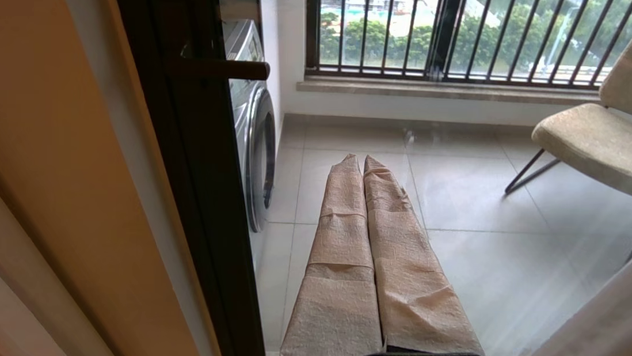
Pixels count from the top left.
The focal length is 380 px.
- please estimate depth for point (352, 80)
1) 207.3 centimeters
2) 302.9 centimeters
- 1
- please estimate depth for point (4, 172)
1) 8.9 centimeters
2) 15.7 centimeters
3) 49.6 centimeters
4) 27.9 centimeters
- 3
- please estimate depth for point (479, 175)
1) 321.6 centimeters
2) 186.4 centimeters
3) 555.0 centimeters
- 2
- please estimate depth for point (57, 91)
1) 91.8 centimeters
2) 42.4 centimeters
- 2
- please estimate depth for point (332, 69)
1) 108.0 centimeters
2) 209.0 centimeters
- 2
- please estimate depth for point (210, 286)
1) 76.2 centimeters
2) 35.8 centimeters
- 1
